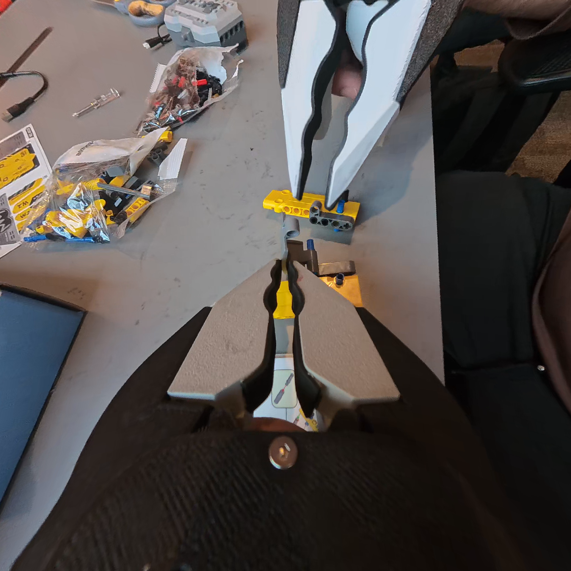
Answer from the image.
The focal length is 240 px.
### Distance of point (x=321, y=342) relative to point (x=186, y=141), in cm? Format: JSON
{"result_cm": 24.6}

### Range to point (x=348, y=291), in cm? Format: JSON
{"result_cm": 15.2}

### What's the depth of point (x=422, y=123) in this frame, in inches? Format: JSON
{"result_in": 8.5}

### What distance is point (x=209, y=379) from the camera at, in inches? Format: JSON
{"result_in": 2.7}

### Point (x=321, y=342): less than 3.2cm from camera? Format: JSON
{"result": false}

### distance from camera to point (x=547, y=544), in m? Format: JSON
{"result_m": 0.178}

